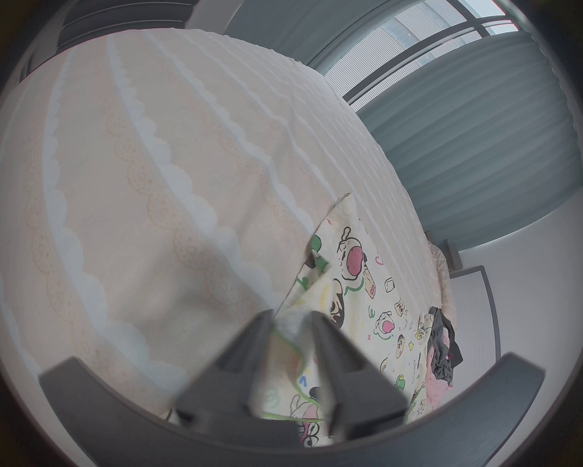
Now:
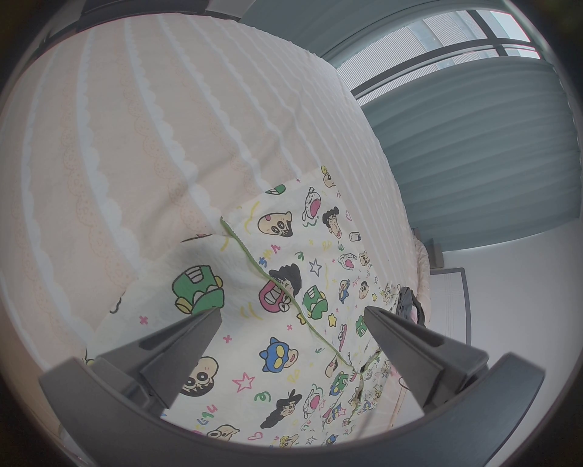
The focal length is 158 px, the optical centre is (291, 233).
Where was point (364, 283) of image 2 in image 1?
[400, 336]
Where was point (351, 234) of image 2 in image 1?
[385, 283]
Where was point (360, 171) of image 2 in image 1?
[376, 189]
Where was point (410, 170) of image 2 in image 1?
[416, 172]
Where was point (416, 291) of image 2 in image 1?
[441, 305]
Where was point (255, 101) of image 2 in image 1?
[224, 112]
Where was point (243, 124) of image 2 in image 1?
[201, 154]
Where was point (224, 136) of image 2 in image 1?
[159, 188]
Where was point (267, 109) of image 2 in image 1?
[245, 123]
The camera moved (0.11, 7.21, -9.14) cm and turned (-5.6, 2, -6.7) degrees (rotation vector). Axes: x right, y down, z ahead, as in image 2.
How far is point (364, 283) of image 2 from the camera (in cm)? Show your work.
Same point in image 1: (400, 336)
Lens distortion: too large to triangulate
Depth by eye ≈ 33.1 cm
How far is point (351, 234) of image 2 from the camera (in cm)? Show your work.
Same point in image 1: (385, 283)
Lens distortion: too large to triangulate
Depth by eye ≈ 31.8 cm
